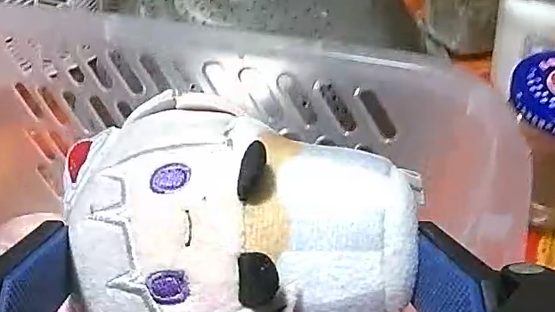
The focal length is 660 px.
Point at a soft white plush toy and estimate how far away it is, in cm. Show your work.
Position in the image: (224, 242)
Edge pixels: (67, 228), (414, 277)
Apparent size = √((414 − 67)² + (277 − 228)²) = 350 px
Real size ≈ 6.7 cm
Depth = focal length × real size / apparent size = 660 × 6.7 / 350 = 12.6 cm
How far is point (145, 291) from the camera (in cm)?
11.6
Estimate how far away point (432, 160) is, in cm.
24.2
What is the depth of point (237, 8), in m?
0.410
